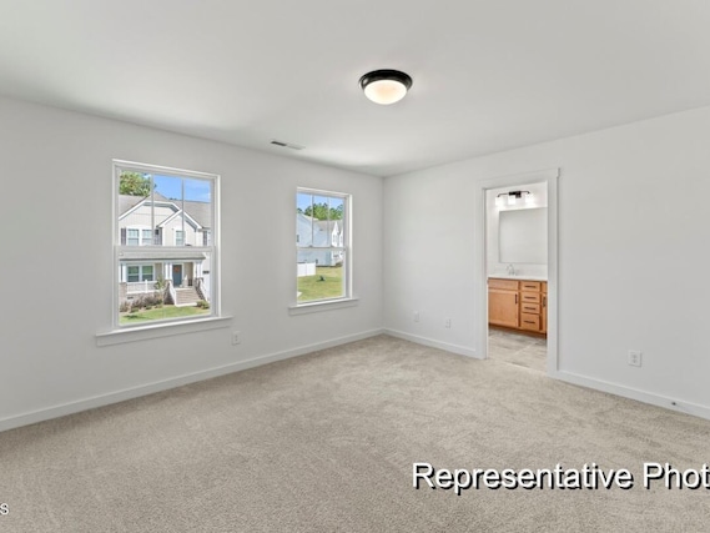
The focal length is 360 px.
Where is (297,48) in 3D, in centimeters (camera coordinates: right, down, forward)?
(-32, -121, 200)

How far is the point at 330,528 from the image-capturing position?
168 centimetres

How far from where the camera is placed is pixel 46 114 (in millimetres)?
2805

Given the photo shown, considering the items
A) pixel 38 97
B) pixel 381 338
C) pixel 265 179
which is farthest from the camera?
pixel 381 338

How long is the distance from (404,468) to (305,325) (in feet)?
8.55

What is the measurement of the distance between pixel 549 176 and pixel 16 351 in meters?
4.79

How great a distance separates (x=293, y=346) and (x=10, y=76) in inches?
131

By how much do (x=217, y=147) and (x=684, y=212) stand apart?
13.8 feet

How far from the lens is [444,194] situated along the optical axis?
4560 millimetres

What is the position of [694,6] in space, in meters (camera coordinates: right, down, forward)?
(1.56, -1.19, 1.59)

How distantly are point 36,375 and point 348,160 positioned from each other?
140 inches

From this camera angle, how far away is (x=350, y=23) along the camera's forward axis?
1.78 metres

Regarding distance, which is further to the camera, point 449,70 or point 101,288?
point 101,288

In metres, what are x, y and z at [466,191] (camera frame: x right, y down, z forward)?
(1.36, -0.91, 4.32)

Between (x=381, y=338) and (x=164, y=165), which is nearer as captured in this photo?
(x=164, y=165)

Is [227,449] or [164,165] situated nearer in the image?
[227,449]

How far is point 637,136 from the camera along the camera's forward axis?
299cm

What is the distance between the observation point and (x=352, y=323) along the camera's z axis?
16.6ft

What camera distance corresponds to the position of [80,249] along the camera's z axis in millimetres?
2979

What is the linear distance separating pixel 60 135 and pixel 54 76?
66 centimetres

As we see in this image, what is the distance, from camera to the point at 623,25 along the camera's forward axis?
1.74 metres

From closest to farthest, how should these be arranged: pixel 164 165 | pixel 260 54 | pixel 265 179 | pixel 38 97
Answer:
pixel 260 54 < pixel 38 97 < pixel 164 165 < pixel 265 179

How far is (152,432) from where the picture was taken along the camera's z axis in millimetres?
2600
